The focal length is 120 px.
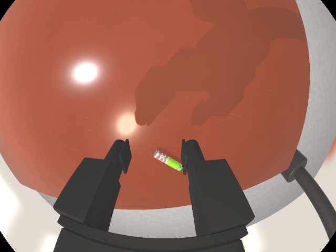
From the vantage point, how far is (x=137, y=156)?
0.545 feet

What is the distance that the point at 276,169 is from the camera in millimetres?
196

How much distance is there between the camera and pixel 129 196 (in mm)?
216

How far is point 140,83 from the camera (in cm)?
12.3

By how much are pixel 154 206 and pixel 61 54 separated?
0.322 m

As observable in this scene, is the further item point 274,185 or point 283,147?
point 274,185

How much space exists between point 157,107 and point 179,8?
0.116m

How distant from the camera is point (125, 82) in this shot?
0.122 metres

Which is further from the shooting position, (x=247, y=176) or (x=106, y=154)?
(x=247, y=176)

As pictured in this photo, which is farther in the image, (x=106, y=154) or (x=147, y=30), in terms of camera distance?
(x=106, y=154)

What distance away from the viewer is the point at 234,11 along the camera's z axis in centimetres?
8.2

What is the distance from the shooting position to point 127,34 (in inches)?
3.89

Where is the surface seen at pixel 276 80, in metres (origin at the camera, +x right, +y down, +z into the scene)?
(0.150, -0.063, 0.116)

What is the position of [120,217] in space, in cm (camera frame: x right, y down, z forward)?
(-83.8, 162.5, 163.6)

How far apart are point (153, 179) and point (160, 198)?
2.46 inches

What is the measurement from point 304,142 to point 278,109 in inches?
79.44

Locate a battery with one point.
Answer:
[168,160]

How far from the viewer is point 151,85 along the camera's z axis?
124mm
